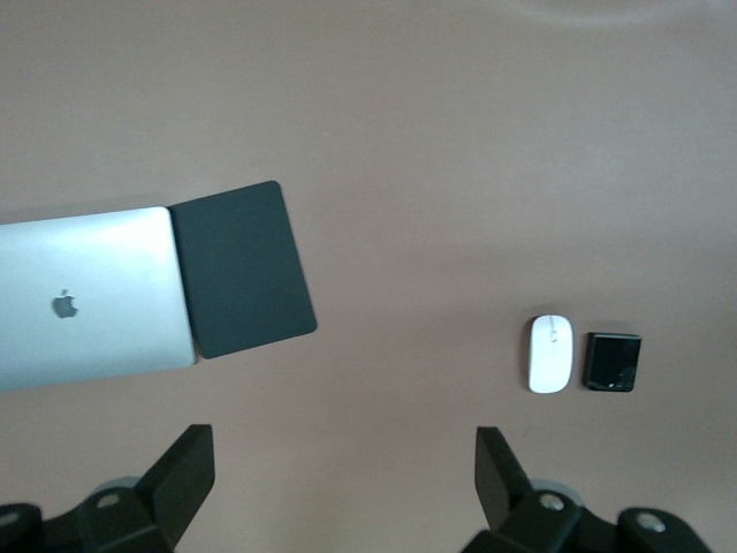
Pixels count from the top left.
| the spot at column 580, row 60 camera range | 59 cm |
| the mouse distance from lens | 61 cm |
